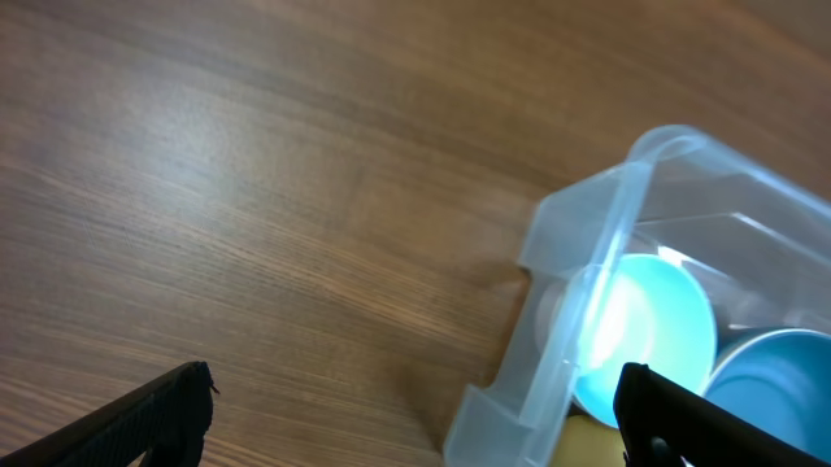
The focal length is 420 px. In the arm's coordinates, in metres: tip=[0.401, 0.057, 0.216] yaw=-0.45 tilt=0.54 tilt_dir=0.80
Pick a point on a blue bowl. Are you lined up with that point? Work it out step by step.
Blue bowl: pixel (769, 388)
Going straight down, the gripper lands at: (358, 294)
Offset right in the picture ≈ 0.343 m
Offset up in the picture ≈ -0.078 m
Picture right, in the arm's axes = (cos(yaw), sin(yaw)) = (cos(-0.45), sin(-0.45)) = (0.900, -0.435)
Picture up, in the arm's axes = (-sin(yaw), cos(yaw)) = (0.435, 0.900)
Move = offset right * picture right + offset up * picture up = 0.343 * (0.900, -0.435) + (-0.078) * (0.435, 0.900) = (0.275, -0.219) m
Goal = tip + move = (0.401, 0.057) + (0.275, -0.219) = (0.676, -0.162) m
Length of the move = sqrt(0.275^2 + (-0.219)^2) = 0.352 m
Lined up (within 0.02 m)? 0.352 >= 0.02, so no
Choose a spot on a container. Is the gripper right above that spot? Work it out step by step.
Container: pixel (688, 205)
Going straight down, the gripper lands at: (358, 294)
Offset right in the picture ≈ 0.217 m
Offset up in the picture ≈ 0.066 m
Picture right, in the arm's axes = (cos(yaw), sin(yaw)) = (cos(-0.45), sin(-0.45)) = (0.900, -0.435)
Picture up, in the arm's axes = (-sin(yaw), cos(yaw)) = (0.435, 0.900)
Move = offset right * picture right + offset up * picture up = 0.217 * (0.900, -0.435) + 0.066 * (0.435, 0.900) = (0.224, -0.035) m
Goal = tip + move = (0.401, 0.057) + (0.224, -0.035) = (0.625, 0.022) m
Length of the move = sqrt(0.224^2 + (-0.035)^2) = 0.227 m
Lined up (within 0.02 m)? 0.227 >= 0.02, so no
